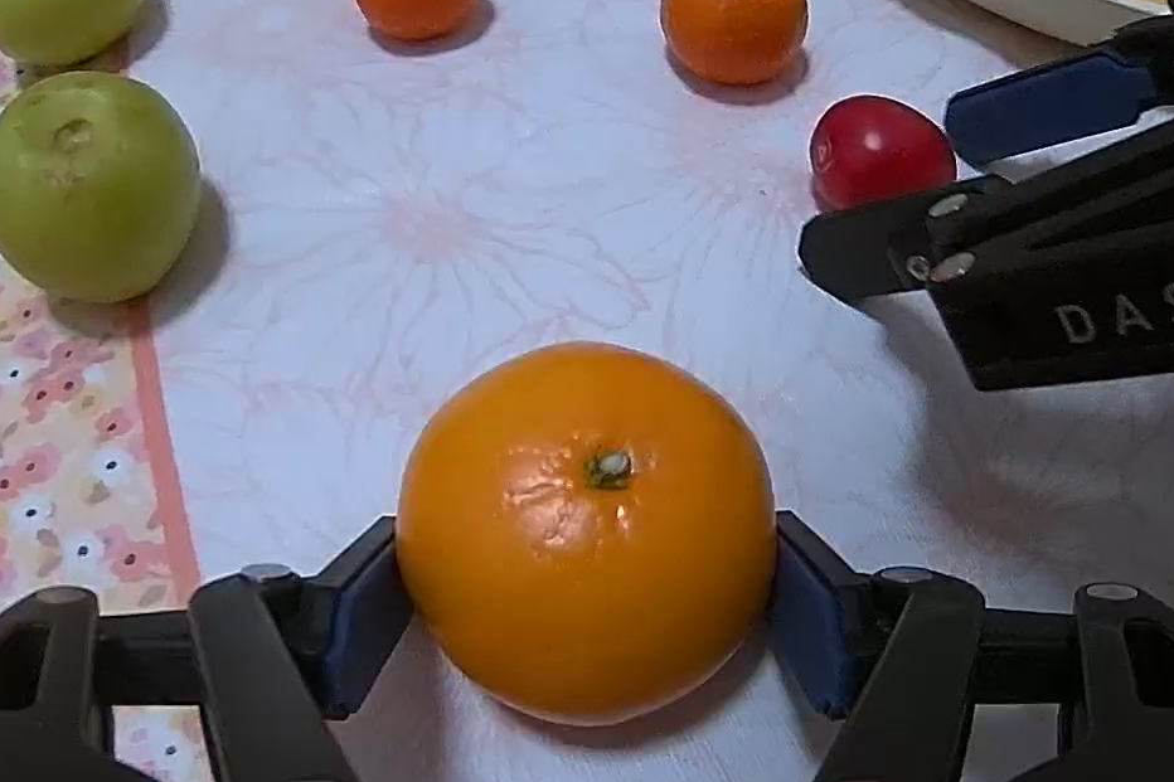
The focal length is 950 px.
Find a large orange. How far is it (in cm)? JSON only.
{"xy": [585, 528], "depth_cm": 11.9}
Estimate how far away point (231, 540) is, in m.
0.171
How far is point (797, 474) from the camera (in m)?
0.177
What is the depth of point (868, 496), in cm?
17.3
